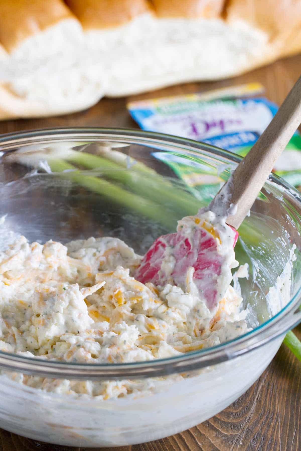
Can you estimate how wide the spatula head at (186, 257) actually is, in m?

About 0.060 m

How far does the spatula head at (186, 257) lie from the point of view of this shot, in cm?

About 55.4 cm

